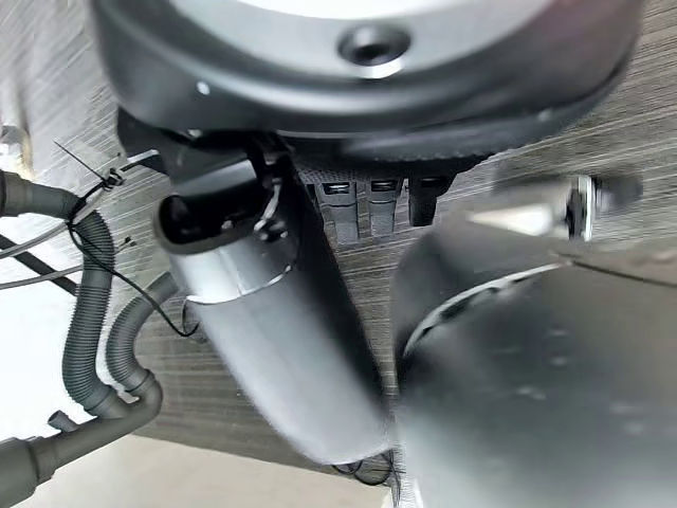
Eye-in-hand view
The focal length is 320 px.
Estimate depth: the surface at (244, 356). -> 7.7 cm.
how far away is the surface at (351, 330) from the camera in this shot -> 8.7 cm.
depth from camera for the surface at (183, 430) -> 108.4 cm.
